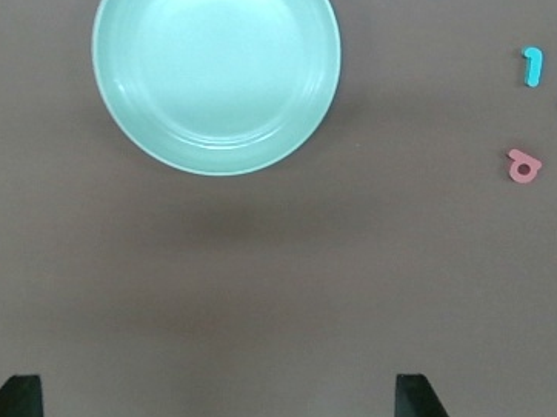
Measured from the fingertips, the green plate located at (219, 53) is 366 mm away.
